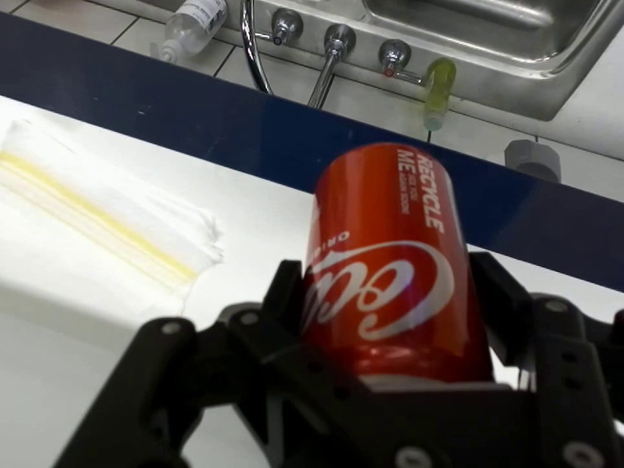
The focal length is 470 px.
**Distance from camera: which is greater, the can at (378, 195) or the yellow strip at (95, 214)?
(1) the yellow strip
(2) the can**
1

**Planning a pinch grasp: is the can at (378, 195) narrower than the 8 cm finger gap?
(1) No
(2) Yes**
2

